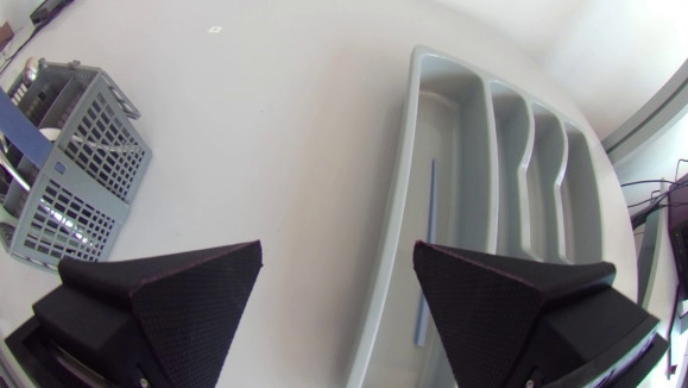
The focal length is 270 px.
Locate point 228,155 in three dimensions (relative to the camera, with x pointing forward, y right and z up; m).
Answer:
(0.237, -0.109, 0.036)

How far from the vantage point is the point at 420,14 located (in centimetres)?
39.0

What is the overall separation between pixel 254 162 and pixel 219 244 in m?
0.082

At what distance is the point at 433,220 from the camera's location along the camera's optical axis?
0.789ft

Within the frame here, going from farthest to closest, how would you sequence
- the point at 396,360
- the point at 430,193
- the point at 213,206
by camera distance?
the point at 430,193 > the point at 213,206 > the point at 396,360

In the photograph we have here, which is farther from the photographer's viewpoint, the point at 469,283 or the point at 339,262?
the point at 339,262

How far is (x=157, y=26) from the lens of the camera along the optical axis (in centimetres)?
30.1

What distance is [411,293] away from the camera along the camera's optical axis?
0.213m

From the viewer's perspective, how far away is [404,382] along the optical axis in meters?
0.182

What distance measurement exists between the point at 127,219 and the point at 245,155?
0.137 metres

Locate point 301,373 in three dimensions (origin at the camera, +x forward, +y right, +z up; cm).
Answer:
(17.8, -3.3, -14.2)

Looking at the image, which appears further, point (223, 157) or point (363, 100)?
point (363, 100)

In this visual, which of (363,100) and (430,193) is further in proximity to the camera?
(363,100)

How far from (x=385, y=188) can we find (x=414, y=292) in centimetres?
9.7

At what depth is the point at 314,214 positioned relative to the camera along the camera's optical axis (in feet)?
0.751

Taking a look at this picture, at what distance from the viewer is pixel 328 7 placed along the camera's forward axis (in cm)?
35.7

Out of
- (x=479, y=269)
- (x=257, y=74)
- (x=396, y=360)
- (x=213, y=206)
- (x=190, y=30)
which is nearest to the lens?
(x=479, y=269)

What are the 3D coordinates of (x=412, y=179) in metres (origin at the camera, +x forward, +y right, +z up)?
(0.254, 0.066, 0.014)

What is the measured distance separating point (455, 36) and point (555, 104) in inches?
8.99

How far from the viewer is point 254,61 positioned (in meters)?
0.288

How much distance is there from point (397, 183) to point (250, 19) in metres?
0.332

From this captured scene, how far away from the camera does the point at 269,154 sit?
24.4cm

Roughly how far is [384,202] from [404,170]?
5.4 cm
